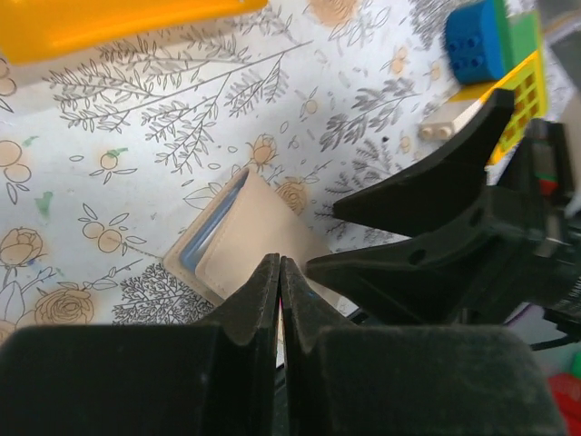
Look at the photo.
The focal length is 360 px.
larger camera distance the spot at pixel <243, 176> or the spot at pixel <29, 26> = spot at pixel <243, 176>
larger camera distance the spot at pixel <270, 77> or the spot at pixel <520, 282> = spot at pixel <270, 77>
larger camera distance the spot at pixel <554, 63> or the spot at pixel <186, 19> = spot at pixel <554, 63>
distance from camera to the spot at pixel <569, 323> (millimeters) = 291
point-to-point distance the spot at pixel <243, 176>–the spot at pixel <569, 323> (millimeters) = 293
